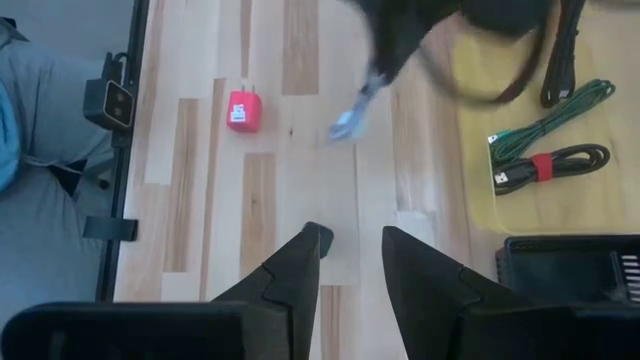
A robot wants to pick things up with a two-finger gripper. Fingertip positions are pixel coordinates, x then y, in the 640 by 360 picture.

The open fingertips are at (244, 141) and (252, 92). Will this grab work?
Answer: Yes

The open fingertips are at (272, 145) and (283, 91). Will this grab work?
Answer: No

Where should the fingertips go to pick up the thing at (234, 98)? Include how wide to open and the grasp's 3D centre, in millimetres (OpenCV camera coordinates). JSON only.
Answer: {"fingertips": [[223, 115], [272, 118]], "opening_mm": 61, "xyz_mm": [-87, -78, 390]}

